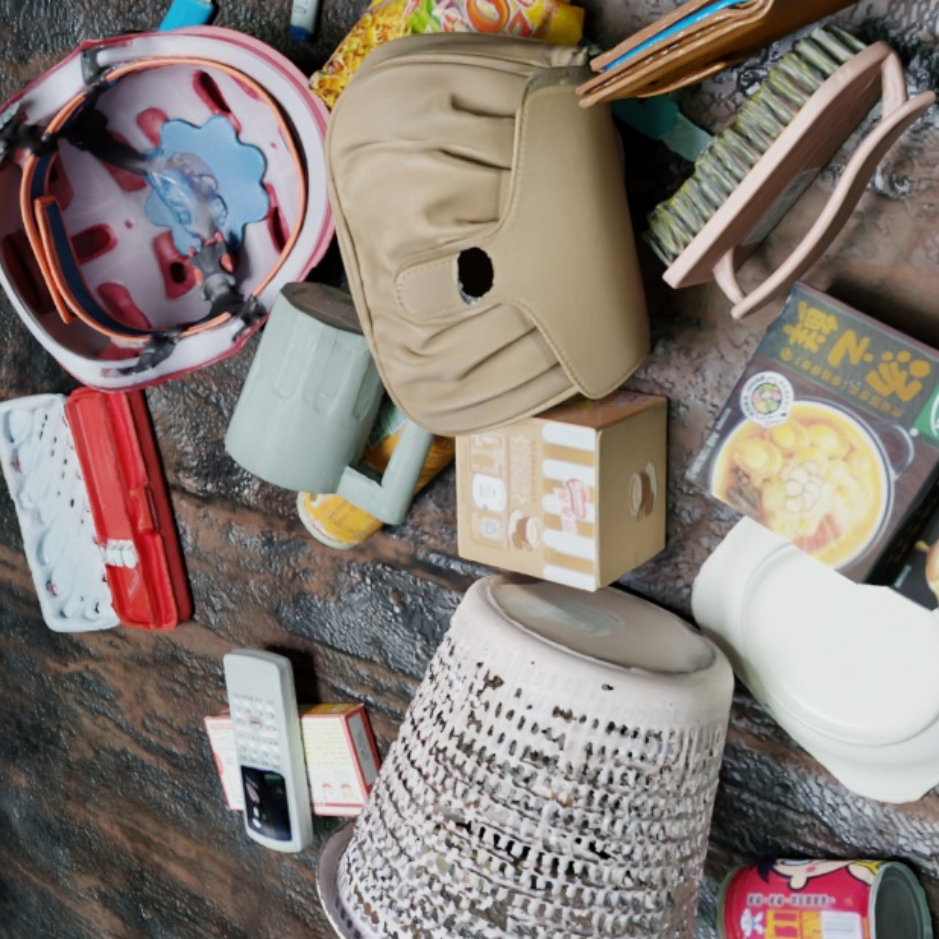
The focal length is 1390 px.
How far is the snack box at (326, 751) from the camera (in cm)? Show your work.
Edges: (215, 766), (378, 757)
True size ≈ 12.2 cm
Size in the image = √((378 - 215)² + (766 - 757)²) = 163 px
Depth = focal length · true size / size in the image = 1390 · 12.2 / 163 = 104.0 cm
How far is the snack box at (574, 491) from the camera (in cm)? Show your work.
Edges: (456, 490), (666, 490)
True size ≈ 11.9 cm
Size in the image = 666 - 456 = 210 px
Depth = focal length · true size / size in the image = 1390 · 11.9 / 210 = 78.8 cm
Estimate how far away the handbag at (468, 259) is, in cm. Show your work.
Edges: (471, 32), (471, 433)
True size ≈ 20.2 cm
Size in the image = 433 - 32 = 401 px
Depth = focal length · true size / size in the image = 1390 · 20.2 / 401 = 70.0 cm
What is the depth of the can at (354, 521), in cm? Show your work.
Edges: (442, 438), (339, 550)
True size ≈ 9.7 cm
Size in the image = √((442 - 339)² + (550 - 438)²) = 152 px
Depth = focal length · true size / size in the image = 1390 · 9.7 / 152 = 88.7 cm
